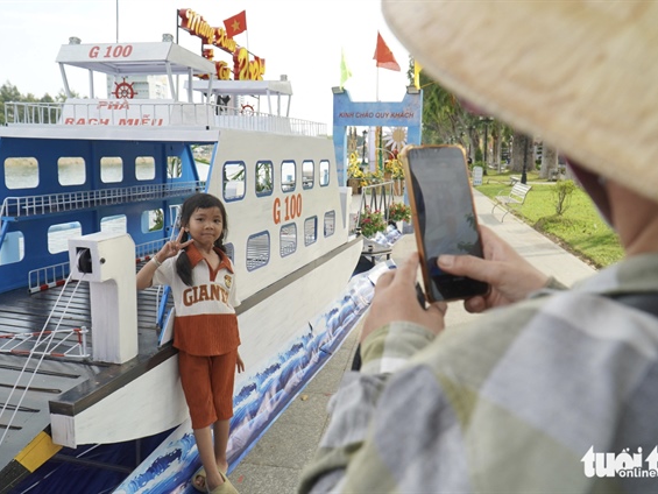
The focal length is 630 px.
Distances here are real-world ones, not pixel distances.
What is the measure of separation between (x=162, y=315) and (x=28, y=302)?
5.23 feet

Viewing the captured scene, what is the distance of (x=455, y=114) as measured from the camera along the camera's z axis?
45.1 m

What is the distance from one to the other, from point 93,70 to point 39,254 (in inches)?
73.8

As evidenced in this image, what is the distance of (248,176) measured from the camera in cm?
531

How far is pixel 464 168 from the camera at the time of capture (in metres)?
1.42

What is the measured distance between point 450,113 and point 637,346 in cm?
4231

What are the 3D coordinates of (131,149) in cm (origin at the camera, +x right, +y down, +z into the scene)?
(-221, -109, 703)

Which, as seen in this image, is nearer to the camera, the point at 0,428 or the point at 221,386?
the point at 0,428

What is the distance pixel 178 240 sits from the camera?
419cm

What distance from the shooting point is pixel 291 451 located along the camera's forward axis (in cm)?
529

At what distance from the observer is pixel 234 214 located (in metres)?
5.08

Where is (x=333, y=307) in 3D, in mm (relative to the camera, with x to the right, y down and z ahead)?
(59, 768, 8047)

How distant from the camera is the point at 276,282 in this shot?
611 centimetres

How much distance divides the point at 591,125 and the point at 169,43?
5695 millimetres

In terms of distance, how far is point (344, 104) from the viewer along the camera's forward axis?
13.9 m

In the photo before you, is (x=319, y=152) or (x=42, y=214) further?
(x=319, y=152)

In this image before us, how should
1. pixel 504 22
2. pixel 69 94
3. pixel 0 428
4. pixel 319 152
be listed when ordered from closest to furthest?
1. pixel 504 22
2. pixel 0 428
3. pixel 69 94
4. pixel 319 152

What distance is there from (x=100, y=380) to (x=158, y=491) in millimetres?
1077

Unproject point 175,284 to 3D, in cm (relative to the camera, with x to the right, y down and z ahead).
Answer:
(-100, 25, 407)

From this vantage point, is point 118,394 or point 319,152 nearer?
point 118,394

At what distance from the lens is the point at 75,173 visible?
6.24m

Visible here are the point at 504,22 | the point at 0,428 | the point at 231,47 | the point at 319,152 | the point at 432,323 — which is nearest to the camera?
the point at 504,22

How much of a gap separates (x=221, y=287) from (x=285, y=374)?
7.29ft
